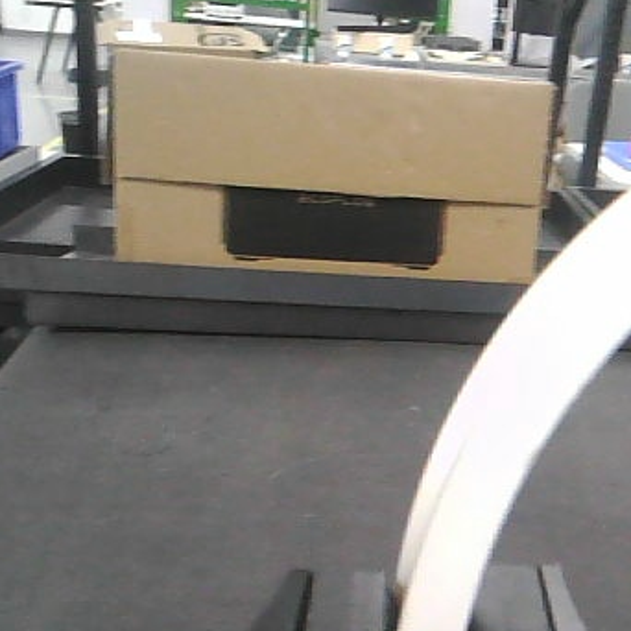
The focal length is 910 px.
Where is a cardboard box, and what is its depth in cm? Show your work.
Location: (290, 165)
Opposite edges: (116, 153), (543, 187)
Size in pixels = sqrt((543 - 116)^2 + (187 - 153)^2) = 428 px
Real size ≈ 44.8 cm
Depth = focal length * real size / size in pixels = 910 * 44.8 / 428 = 95.3 cm
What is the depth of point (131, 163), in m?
0.941
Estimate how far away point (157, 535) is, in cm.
66.3
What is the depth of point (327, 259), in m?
0.998
